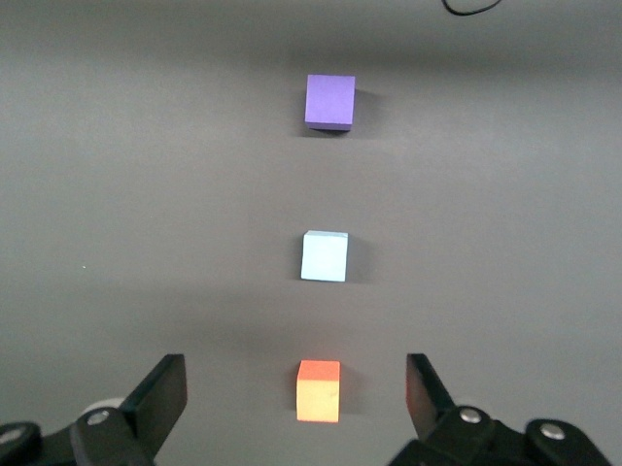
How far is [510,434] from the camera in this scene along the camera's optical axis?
0.10 meters

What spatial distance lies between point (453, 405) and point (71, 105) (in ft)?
2.17

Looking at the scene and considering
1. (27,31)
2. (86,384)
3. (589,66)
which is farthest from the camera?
(86,384)

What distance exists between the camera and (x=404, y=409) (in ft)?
1.93

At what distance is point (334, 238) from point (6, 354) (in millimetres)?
590

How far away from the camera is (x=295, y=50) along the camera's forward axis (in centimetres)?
53.4

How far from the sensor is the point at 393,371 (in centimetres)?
58.2

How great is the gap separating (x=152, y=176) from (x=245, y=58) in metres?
0.22

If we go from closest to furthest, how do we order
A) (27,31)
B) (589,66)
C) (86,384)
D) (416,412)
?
(416,412)
(589,66)
(27,31)
(86,384)

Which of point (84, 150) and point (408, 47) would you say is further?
point (84, 150)

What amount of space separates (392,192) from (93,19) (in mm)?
508

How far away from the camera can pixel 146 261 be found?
589mm

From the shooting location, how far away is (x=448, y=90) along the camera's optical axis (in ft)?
1.73

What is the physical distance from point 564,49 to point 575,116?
9.2 cm

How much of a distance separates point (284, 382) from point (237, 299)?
0.505 feet

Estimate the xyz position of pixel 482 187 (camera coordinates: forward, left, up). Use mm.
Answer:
(539, -243, 67)

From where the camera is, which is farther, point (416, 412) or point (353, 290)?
point (353, 290)

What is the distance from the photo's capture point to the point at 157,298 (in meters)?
0.59

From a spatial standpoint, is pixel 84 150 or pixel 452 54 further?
pixel 84 150

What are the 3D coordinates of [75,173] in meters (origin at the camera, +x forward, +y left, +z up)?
(0.580, 0.370, 0.095)

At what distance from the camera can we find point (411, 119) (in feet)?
1.76

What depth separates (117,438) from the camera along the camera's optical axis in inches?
3.81

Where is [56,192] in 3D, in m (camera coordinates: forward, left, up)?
(0.586, 0.404, 0.066)
